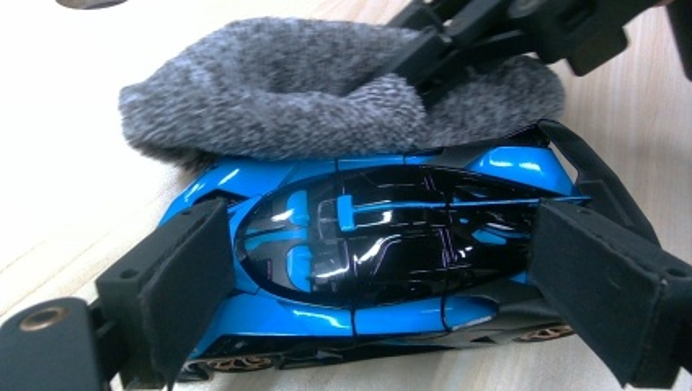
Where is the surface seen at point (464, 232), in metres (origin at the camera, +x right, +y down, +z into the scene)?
(0.033, 0.010, 0.100)

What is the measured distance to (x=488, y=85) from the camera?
12.4 centimetres

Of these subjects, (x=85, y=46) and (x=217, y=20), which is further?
(x=217, y=20)

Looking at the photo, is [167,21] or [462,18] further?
[167,21]

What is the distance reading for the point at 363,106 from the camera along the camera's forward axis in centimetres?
11.5

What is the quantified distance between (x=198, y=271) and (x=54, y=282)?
0.080 meters

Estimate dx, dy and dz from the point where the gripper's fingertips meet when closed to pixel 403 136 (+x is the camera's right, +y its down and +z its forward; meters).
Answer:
(0.010, -0.028, 0.007)

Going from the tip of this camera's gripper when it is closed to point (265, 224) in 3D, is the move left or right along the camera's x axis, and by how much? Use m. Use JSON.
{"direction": "left", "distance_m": 0.034}

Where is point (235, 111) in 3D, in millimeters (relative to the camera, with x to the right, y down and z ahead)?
(-33, -25, 104)

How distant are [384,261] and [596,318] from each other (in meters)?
0.047

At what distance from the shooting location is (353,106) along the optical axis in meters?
0.114

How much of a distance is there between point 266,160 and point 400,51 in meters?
0.062

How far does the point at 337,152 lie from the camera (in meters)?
0.118

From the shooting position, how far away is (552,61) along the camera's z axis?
103mm

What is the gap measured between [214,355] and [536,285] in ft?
0.277

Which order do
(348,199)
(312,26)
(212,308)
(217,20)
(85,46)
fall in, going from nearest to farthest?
1. (212,308)
2. (348,199)
3. (312,26)
4. (85,46)
5. (217,20)

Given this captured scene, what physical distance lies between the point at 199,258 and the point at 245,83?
6.0cm

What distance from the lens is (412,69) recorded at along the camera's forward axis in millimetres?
122

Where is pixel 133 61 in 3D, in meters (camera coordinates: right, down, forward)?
(-0.114, -0.072, 0.188)

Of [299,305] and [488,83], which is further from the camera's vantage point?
[488,83]

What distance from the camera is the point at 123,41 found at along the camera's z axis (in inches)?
7.79

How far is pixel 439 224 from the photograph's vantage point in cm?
9.9

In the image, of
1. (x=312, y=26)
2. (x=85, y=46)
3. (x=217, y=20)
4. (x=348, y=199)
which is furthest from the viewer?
(x=217, y=20)

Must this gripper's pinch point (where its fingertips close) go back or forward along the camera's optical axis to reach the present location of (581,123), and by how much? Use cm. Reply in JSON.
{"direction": "forward", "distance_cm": 6.7}

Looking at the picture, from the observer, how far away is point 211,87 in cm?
10.4

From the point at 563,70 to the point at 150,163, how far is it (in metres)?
0.226

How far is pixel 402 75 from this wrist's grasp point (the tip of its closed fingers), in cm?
5.1
